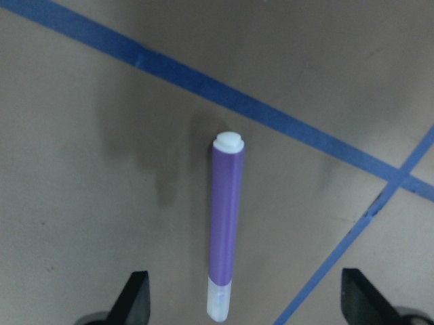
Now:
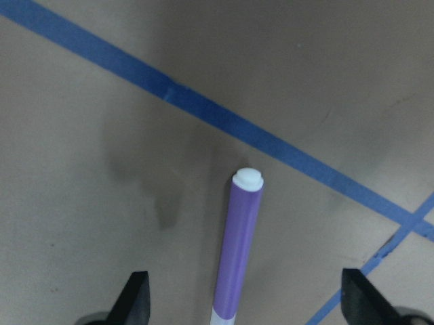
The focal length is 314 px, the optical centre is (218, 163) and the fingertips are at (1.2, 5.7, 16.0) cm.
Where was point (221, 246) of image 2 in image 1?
[209, 213]
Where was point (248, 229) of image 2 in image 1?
[233, 192]
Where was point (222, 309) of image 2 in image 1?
[217, 276]
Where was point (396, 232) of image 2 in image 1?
[384, 189]
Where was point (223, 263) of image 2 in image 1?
[213, 229]
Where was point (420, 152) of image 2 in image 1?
[399, 105]
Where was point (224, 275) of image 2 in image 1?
[215, 242]
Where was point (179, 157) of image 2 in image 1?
[157, 125]
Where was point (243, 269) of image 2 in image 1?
[233, 234]
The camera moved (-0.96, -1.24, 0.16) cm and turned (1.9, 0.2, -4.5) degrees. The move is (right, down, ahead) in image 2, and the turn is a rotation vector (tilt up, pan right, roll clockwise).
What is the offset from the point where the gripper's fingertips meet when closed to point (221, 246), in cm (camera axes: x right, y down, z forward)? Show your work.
In image 1: (209, 213)
Lens distortion: small
Corrected for the turn = (209, 213) rotated by (-1.9, -0.2, 4.5) degrees = (204, 223)
Shift in y = 223 - 246 = -23 px
Pixels from centre = 223 - 163 = 60 px
Depth = (focal length × move down - pixels from centre × move ahead) / shift = (314 × (-1.24) - 60 × 0.16) / (-23) = (-389.36 - 9.6) / (-23) = -398.96 / (-23) = 17.3 cm
Right of the camera = (x - centre x) × depth / focal length = (221 - 218) × 17.3 / 314 = 0.2 cm
Down from the camera = (y - centre y) × depth / focal length = (246 - 163) × 17.3 / 314 = 4.6 cm
From the fingertips = (right, down, depth) - fingertips = (0.2, 4.6, 17.3) - (1.2, 5.7, 16.0) = (-1.0, -1.1, 1.3) cm
Would closing now pinch that exact spot? maybe
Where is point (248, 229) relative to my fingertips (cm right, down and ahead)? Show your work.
In image 1: (233, 192)
Lens distortion: small
Corrected for the turn = (233, 192) rotated by (-1.9, -0.2, 4.5) degrees = (229, 204)
Shift in y = 204 - 229 = -25 px
Pixels from centre = 204 - 163 = 41 px
Depth = (focal length × move down - pixels from centre × move ahead) / shift = (314 × (-1.24) - 41 × 0.16) / (-25) = (-389.36 - 6.56) / (-25) = -395.92 / (-25) = 15.8 cm
Right of the camera = (x - centre x) × depth / focal length = (248 - 218) × 15.8 / 314 = 1.5 cm
Down from the camera = (y - centre y) × depth / focal length = (229 - 163) × 15.8 / 314 = 3.3 cm
From the fingertips = (right, down, depth) - fingertips = (1.5, 3.3, 15.8) - (1.2, 5.7, 16.0) = (0.3, -2.4, -0.2) cm
Would closing now pinch that exact spot? no
